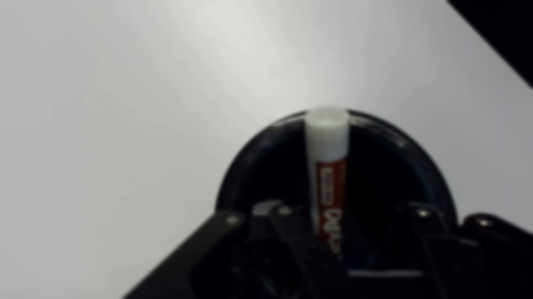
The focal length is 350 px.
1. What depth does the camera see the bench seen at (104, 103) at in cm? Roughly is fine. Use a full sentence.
The camera's distance to the bench seen at (104, 103) comes out to 26 cm.
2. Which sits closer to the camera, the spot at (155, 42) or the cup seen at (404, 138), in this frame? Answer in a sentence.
Between the spot at (155, 42) and the cup seen at (404, 138), the one that comes first in depth is the cup seen at (404, 138).
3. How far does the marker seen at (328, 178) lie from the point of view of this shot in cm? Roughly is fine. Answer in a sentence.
In this image, the depth of the marker seen at (328, 178) is roughly 15 cm.
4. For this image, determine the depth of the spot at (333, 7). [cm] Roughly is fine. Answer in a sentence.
The camera sees the spot at (333, 7) at a depth of 27 cm.
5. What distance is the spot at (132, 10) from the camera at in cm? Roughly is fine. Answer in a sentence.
The z-distance from the camera to the spot at (132, 10) is 28 cm.
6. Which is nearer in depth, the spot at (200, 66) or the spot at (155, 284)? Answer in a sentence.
For the spot at (200, 66) versus the spot at (155, 284), closer to the camera is the spot at (155, 284).
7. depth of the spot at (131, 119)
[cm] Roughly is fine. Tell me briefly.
The spot at (131, 119) sits 26 cm from the camera.
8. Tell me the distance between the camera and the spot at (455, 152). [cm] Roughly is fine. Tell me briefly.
The depth of the spot at (455, 152) is 24 cm.
